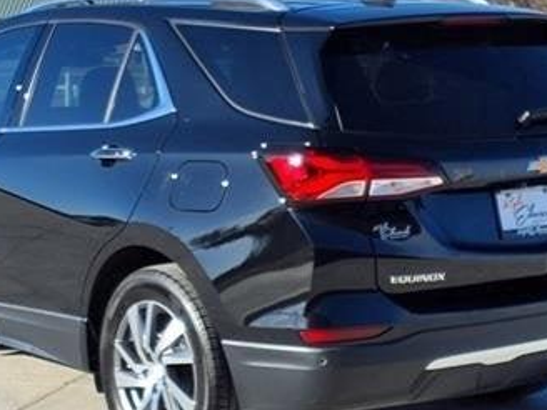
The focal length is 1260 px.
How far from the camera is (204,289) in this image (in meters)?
4.47

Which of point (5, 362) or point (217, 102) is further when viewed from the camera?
point (5, 362)

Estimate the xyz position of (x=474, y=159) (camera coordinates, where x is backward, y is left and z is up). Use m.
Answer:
(-4.31, -0.68, 0.16)

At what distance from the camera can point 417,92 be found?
4.45 metres

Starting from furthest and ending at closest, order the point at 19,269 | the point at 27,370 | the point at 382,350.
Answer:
1. the point at 27,370
2. the point at 19,269
3. the point at 382,350

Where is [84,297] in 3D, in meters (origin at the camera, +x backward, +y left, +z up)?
(-5.06, 0.76, -0.37)

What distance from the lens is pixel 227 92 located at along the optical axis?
15.0 feet

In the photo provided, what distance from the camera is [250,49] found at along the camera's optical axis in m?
4.57

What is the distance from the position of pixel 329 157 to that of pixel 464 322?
737 millimetres

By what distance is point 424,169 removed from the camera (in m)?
4.20

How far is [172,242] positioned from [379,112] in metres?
0.88

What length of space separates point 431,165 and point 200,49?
3.54 feet

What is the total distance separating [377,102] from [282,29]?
1.45 ft

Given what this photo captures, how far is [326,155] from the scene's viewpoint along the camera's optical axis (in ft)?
13.6

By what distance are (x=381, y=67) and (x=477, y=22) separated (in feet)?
1.67

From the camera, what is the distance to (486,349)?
4.35 metres

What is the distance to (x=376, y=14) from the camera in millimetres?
4591

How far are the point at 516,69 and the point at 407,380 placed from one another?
131 cm

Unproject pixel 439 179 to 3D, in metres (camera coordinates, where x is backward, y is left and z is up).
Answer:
(-4.22, -0.55, 0.09)

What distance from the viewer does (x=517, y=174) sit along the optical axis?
14.5 ft

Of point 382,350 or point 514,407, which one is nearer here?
point 382,350

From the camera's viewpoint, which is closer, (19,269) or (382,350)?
(382,350)

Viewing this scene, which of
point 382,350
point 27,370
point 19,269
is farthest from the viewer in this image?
point 27,370
